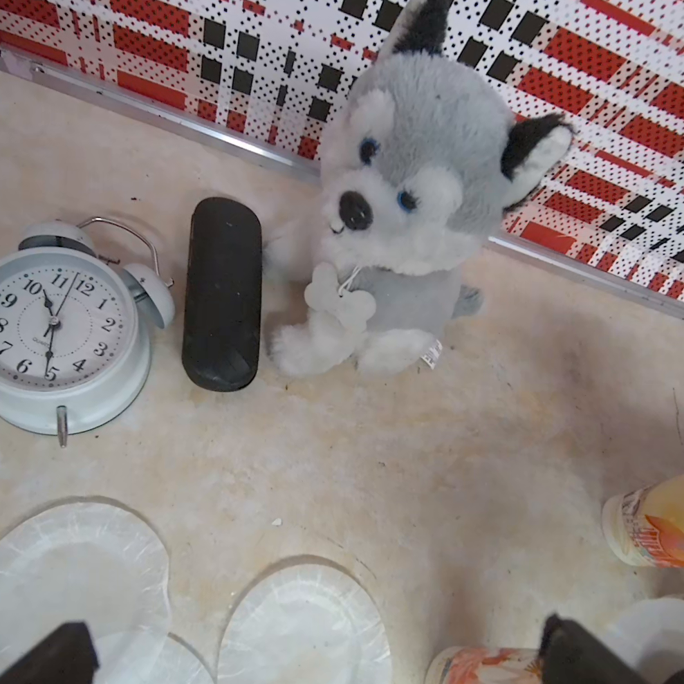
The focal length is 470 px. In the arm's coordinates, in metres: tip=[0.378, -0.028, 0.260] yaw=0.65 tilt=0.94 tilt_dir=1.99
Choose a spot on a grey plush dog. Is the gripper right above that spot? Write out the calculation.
Grey plush dog: at (429, 157)
Spot straight below the gripper: (203, 624)
Gap right in the picture ≈ 0.076 m
Gap up in the picture ≈ 0.205 m
Picture right, in the arm's axes = (cos(yaw), sin(yaw)) = (cos(0.65), sin(0.65)) = (0.796, 0.605)
Picture up, in the arm's axes = (-sin(yaw), cos(yaw)) = (-0.605, 0.796)
Move = gap right × picture right + gap up × picture up = 0.076 × (0.796, 0.605) + 0.205 × (-0.605, 0.796) = (-0.064, 0.209) m
Target = tip + move = (0.378, -0.028) + (-0.064, 0.209) = (0.314, 0.181) m
Length of the move = √((-0.064)² + 0.209²) = 0.219 m
Lined up (within 0.02 m)? 0.219 ≥ 0.02, so no
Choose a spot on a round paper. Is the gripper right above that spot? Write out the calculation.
Round paper: at (305, 653)
Spot straight below the gripper: (203, 624)
Gap right in the picture ≈ 0.070 m
Gap up in the picture ≈ -0.017 m
Picture right, in the arm's axes = (cos(yaw), sin(yaw)) = (cos(0.65), sin(0.65)) = (0.796, 0.605)
Picture up, in the arm's axes = (-sin(yaw), cos(yaw)) = (-0.605, 0.796)
Move = gap right × picture right + gap up × picture up = 0.070 × (0.796, 0.605) + (-0.017) × (-0.605, 0.796) = (0.066, 0.029) m
Target = tip + move = (0.378, -0.028) + (0.066, 0.029) = (0.444, 0.001) m
Length of the move = √(0.066² + 0.029²) = 0.072 m
Lined up (within 0.02 m)? 0.072 ≥ 0.02, so no
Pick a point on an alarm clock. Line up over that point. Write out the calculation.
Alarm clock: at (52, 330)
Spot straight below the gripper: (203, 624)
Gap right in the picture ≈ -0.117 m
Gap up in the picture ≈ 0.162 m
Picture right, in the arm's axes = (cos(yaw), sin(yaw)) = (cos(0.65), sin(0.65)) = (0.796, 0.605)
Picture up, in the arm's axes = (-sin(yaw), cos(yaw)) = (-0.605, 0.796)
Move = gap right × picture right + gap up × picture up = -0.117 × (0.796, 0.605) + 0.162 × (-0.605, 0.796) = (-0.191, 0.058) m
Target = tip + move = (0.378, -0.028) + (-0.191, 0.058) = (0.187, 0.030) m
Length of the move = √((-0.191)² + 0.058²) = 0.200 m
Lined up to begin with (within 0.02 m)? 0.200 ≥ 0.02, so no
